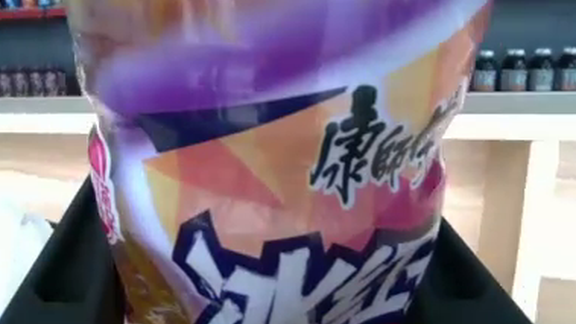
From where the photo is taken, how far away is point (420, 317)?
0.269ft

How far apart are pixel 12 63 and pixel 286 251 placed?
2.316 meters

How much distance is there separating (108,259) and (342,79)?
51mm

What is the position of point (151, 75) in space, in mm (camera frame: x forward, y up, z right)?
(61, 11, -17)

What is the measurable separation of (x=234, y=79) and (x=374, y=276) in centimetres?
3.7

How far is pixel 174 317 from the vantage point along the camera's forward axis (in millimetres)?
77

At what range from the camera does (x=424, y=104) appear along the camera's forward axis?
0.070 meters

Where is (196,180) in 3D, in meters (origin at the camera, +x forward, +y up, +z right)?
(0.066, -0.002, -0.012)

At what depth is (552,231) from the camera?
1.645 ft

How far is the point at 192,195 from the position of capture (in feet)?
0.219

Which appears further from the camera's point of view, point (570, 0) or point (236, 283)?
point (570, 0)

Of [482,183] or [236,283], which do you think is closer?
[236,283]

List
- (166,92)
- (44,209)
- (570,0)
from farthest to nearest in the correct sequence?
(570,0) > (44,209) > (166,92)

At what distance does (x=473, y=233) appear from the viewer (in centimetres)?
48.1

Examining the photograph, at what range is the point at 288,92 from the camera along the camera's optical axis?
61 mm

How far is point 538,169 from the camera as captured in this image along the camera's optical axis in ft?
1.345

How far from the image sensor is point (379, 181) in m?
0.071

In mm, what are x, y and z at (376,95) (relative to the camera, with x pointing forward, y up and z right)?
(66, 8, 11)

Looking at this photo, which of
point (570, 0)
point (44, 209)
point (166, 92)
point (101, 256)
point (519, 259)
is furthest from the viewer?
point (570, 0)

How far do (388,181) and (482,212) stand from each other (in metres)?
0.429

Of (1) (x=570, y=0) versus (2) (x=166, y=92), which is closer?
(2) (x=166, y=92)

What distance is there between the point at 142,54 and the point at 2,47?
2.326 meters

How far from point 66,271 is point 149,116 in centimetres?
3.7
